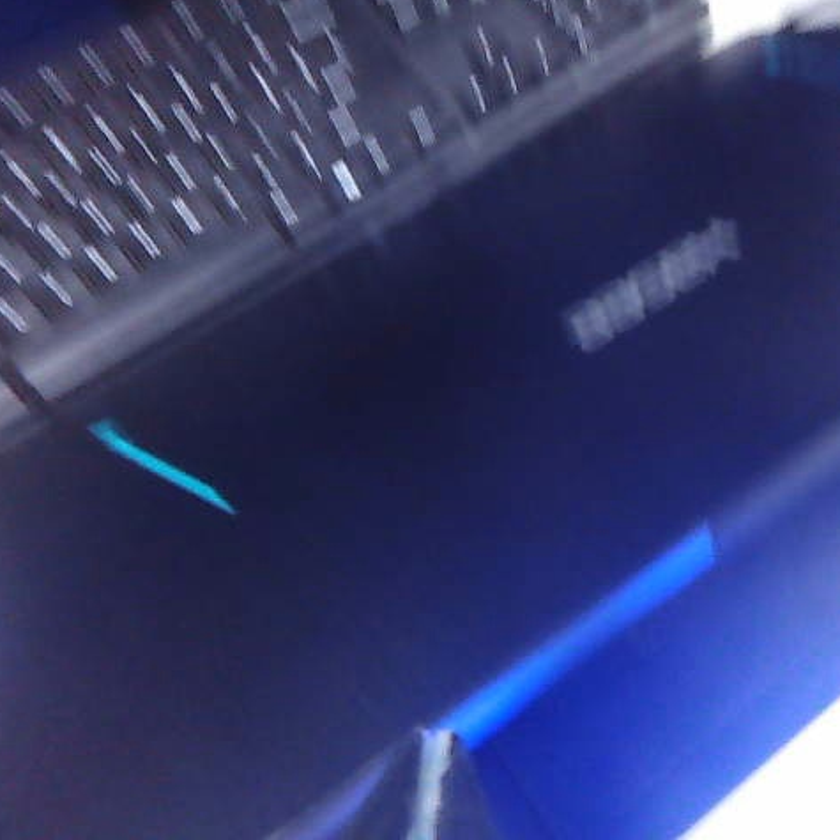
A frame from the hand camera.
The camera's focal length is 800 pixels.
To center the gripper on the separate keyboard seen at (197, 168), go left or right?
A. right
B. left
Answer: B
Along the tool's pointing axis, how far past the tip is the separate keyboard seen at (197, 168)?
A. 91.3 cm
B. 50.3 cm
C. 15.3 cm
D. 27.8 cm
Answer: D
